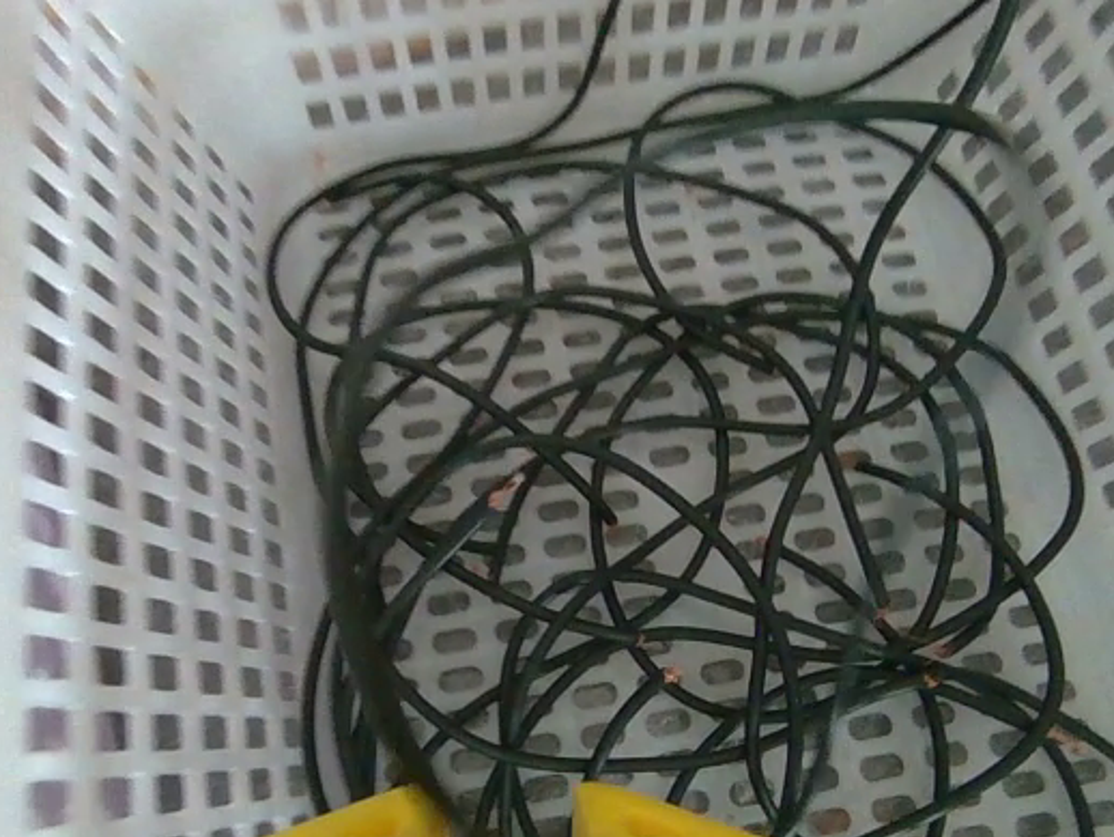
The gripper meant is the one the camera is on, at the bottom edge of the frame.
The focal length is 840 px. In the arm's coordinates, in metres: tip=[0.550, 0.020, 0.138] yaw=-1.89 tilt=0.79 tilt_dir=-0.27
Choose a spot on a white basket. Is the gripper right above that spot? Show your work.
White basket: pixel (80, 730)
Going straight down, the gripper lands at: (533, 815)
Gap right in the picture ≈ -0.065 m
Gap up in the picture ≈ 0.013 m
Picture right, in the arm's axes = (cos(yaw), sin(yaw)) = (cos(-1.89), sin(-1.89)) = (-0.314, -0.949)
Picture up, in the arm's axes = (-sin(yaw), cos(yaw)) = (0.949, -0.314)
Move = gap right × picture right + gap up × picture up = -0.065 × (-0.314, -0.949) + 0.013 × (0.949, -0.314) = (0.033, 0.058) m
New position = tip + move = (0.550, 0.020) + (0.033, 0.058) = (0.583, 0.078) m
Length of the move = √(0.033² + 0.058²) = 0.067 m
Lined up (within 0.02 m)? 0.067 ≥ 0.02, so no
